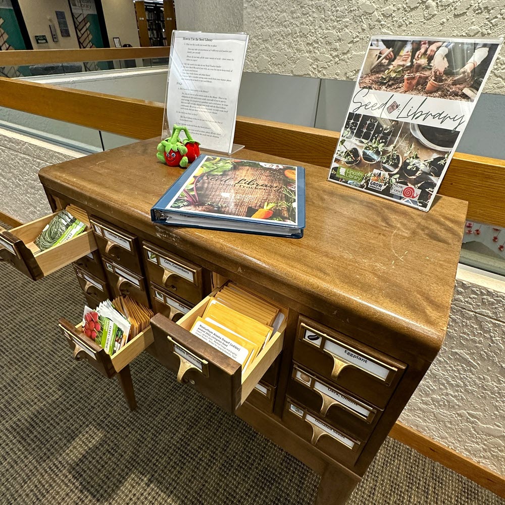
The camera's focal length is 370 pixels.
Q1. Give the 3D distance separating the drawer label card seen at x=356, y=359 and the surface at x=396, y=373. In cm, please.
A1. 4.9 cm

Q2. From the camera, how far is the drawer label card seen at x=356, y=359? In cm, please.
A2. 46.6 cm

Q3. How far is the drawer label holder seen at x=347, y=356 from where the picture was taken? In cm, please.
A3. 47.1 cm

Q4. Checking: how far is the surface at x=396, y=373 from my camera right now? In cm, please.
A4. 44.1 cm

Q5. Which is the more faraway one, the clear acrylic sign holder seen at x=205, y=88 or the surface at x=452, y=89?
A5. the clear acrylic sign holder seen at x=205, y=88

Q6. What's the distance from my viewpoint to the surface at x=488, y=263? In cm, please.
A6. 66.4 cm

